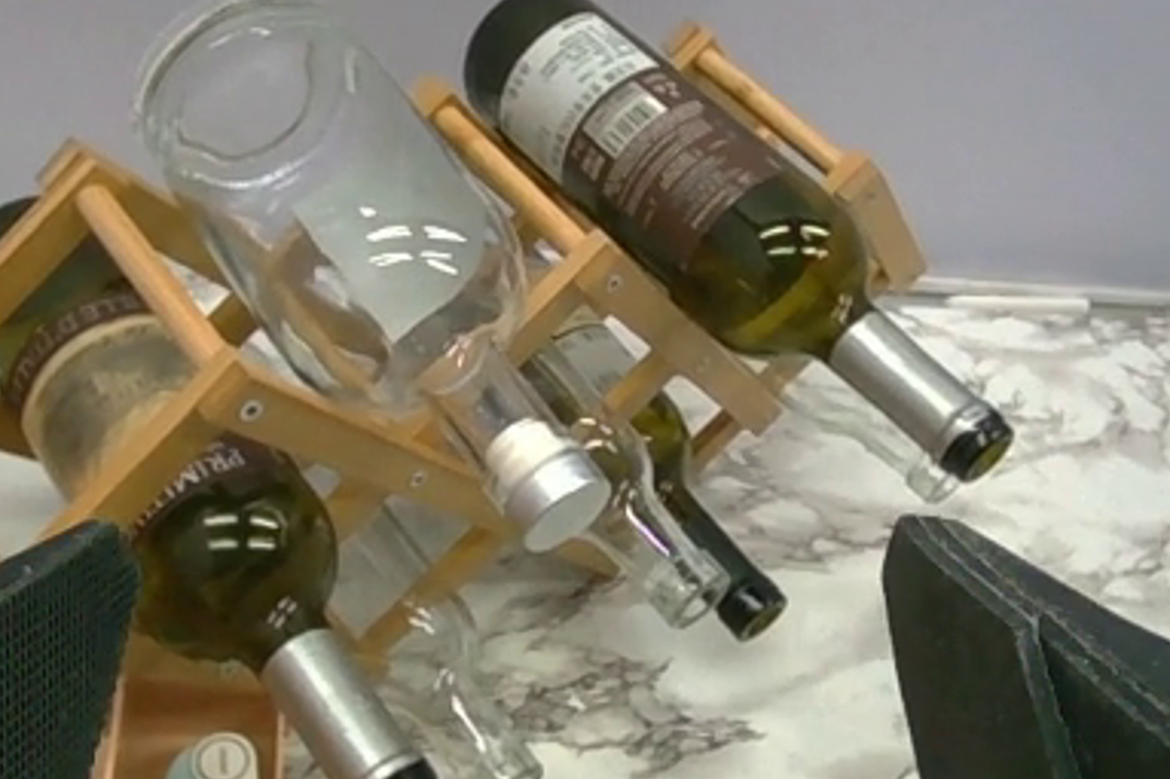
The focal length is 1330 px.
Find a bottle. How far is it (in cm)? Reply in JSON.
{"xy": [743, 239], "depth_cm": 50.8}
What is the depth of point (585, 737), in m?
0.62
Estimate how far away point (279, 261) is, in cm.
45.4
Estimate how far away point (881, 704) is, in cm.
67.2
